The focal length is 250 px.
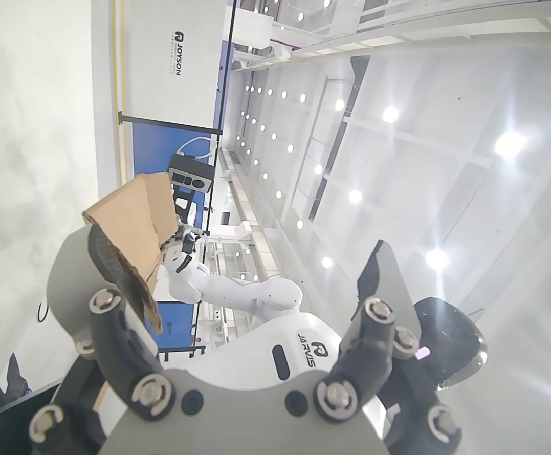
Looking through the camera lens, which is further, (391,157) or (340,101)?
(340,101)

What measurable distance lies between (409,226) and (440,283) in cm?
108.9

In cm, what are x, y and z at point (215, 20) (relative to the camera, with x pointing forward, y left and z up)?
(231.5, 58.8, 205.4)

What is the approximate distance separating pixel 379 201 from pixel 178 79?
424.9cm

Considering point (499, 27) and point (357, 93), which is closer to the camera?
point (499, 27)

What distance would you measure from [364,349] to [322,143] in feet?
23.160

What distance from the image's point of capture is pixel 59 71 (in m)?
0.372

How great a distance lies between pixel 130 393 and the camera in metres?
0.057

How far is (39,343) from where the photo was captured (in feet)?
4.159

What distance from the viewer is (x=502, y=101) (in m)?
3.640

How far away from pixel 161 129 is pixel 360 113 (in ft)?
14.787

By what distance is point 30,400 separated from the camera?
0.492 meters

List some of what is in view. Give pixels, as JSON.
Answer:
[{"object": "raised cardboard", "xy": [136, 216]}]

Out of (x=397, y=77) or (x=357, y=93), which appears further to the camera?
(x=357, y=93)

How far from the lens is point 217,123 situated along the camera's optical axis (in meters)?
2.872

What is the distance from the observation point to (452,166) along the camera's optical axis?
416.8cm

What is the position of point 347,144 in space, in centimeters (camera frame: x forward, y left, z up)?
(591.4, -166.5, 193.5)

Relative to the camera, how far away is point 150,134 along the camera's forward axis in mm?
2663
